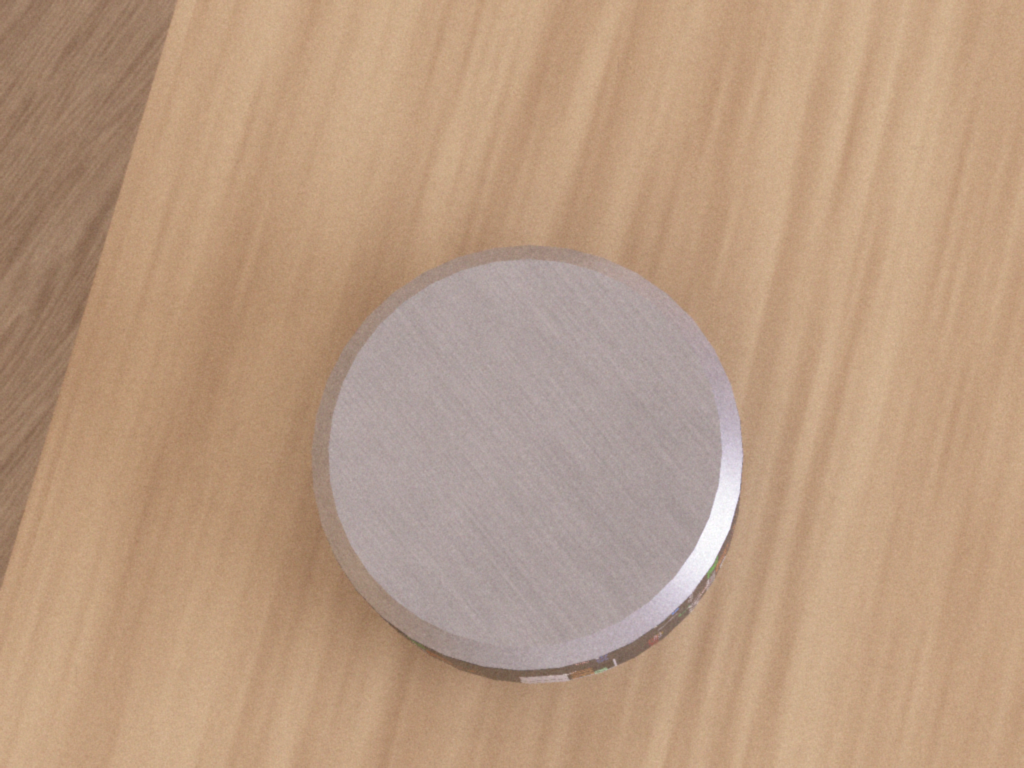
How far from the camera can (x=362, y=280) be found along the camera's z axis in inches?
20.48

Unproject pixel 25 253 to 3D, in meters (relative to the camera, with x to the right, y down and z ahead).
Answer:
(-0.419, -0.112, 2.091)

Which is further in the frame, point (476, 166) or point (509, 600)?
point (476, 166)

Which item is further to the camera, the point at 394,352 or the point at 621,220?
the point at 621,220

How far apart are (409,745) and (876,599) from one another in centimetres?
10.0

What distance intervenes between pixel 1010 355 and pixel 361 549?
14.2 cm

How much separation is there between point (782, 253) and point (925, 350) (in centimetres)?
3.6

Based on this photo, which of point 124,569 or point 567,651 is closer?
point 567,651

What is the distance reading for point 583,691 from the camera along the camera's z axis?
497 mm

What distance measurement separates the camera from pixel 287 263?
1.713 ft

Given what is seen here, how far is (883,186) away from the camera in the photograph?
51.5 centimetres

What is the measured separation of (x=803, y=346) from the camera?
0.509m

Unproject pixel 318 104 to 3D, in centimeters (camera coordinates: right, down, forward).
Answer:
(-4.2, -6.1, 53.0)

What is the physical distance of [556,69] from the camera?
0.527 metres

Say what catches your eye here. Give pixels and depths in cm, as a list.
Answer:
- can (529, 463): 47.3 cm

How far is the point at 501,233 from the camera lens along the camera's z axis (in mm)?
520

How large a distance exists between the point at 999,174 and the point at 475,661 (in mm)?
154

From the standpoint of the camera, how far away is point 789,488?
0.503m
